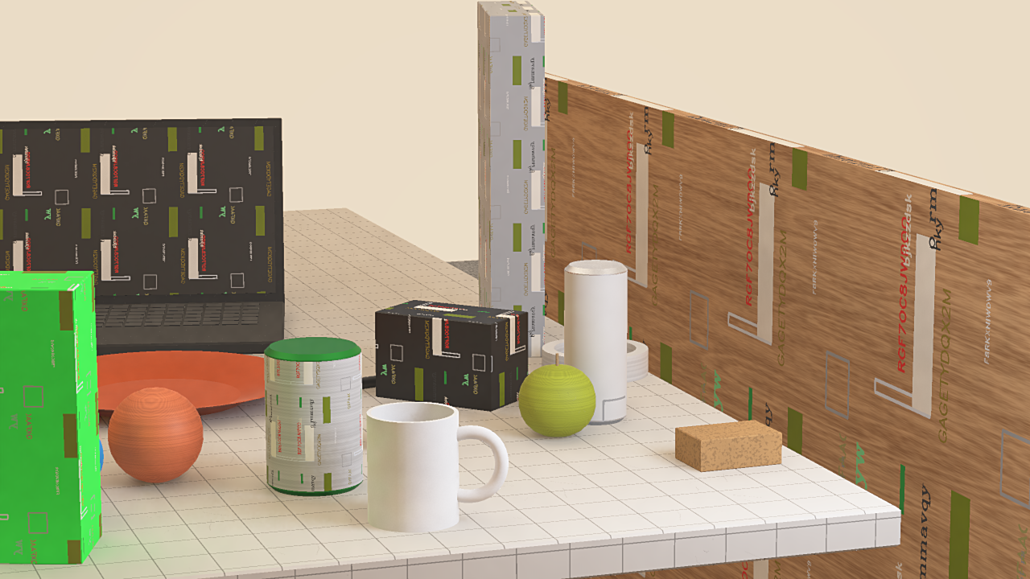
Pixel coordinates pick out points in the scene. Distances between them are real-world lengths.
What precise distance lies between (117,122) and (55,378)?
957mm

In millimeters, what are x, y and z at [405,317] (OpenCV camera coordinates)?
(-95, 24, 2264)

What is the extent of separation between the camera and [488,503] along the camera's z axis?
1.939m

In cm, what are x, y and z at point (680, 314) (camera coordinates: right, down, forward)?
(19.0, 2.8, 298.0)

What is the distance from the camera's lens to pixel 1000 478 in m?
2.289

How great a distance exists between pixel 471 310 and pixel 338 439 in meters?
0.353

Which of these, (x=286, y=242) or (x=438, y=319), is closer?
(x=438, y=319)

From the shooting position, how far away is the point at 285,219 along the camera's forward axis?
3298 millimetres

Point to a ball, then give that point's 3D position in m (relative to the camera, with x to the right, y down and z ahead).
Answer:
(155, 435), at (-0.272, 0.111, 1.963)

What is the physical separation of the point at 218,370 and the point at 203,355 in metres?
0.038

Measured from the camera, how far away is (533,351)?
8.059 ft

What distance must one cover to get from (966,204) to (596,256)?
0.963m

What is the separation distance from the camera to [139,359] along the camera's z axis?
7.809ft

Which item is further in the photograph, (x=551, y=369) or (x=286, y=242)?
(x=286, y=242)

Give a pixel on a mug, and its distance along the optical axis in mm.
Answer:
(422,466), 1854 mm

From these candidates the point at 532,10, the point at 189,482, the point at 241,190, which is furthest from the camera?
the point at 241,190

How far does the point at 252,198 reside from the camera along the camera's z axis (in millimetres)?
2686

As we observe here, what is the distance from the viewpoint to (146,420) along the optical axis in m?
1.965

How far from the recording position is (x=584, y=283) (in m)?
2.162
